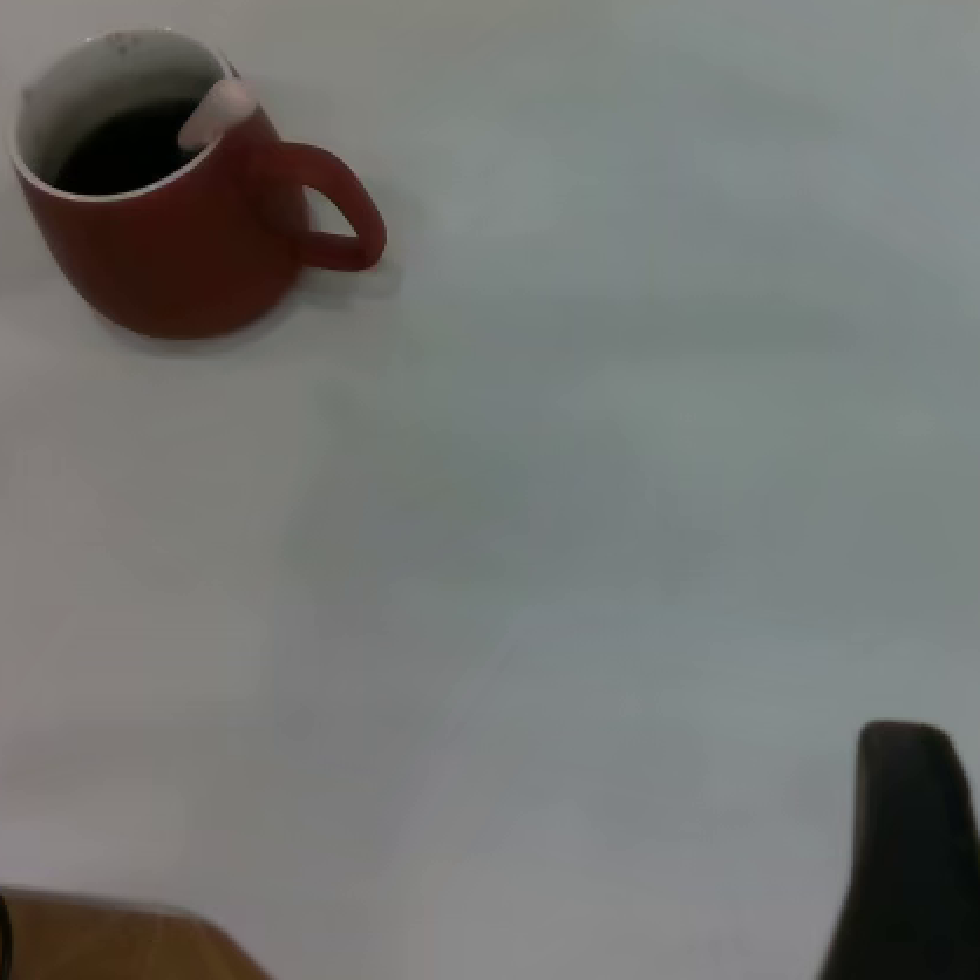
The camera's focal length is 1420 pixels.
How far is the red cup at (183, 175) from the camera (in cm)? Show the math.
Actual size ≈ 9.1 cm
Edge pixels: (47, 244), (276, 130)
Apparent size = √((276 - 47)² + (244 - 130)²) = 256 px
Distance = focal length · actual size / apparent size = 1420 · 9.1 / 256 = 50.5 cm
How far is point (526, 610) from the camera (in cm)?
51.0
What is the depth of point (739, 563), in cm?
51.8
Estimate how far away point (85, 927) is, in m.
0.46
